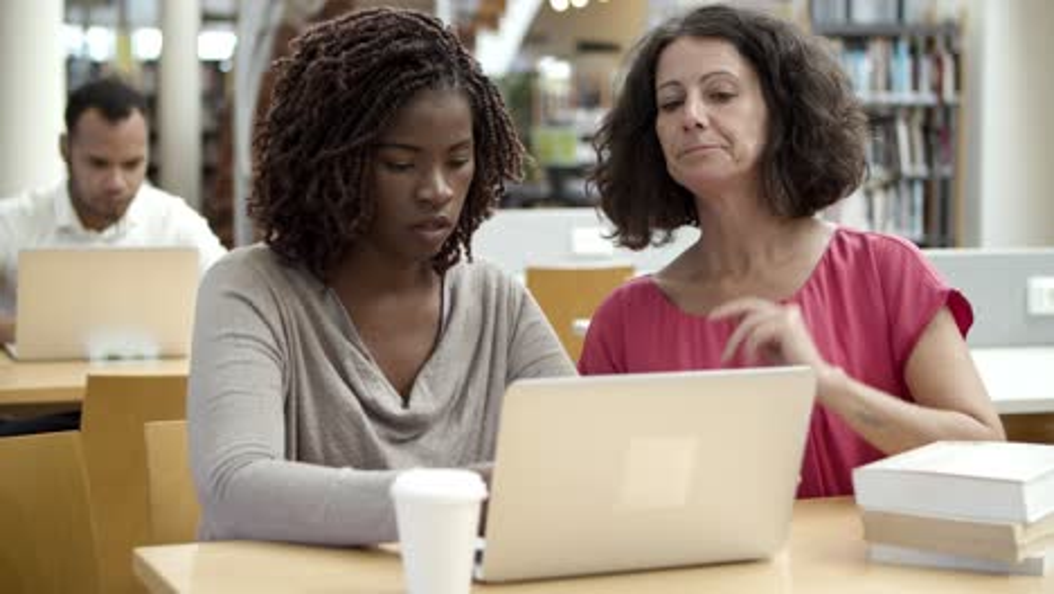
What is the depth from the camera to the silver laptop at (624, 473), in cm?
165.8
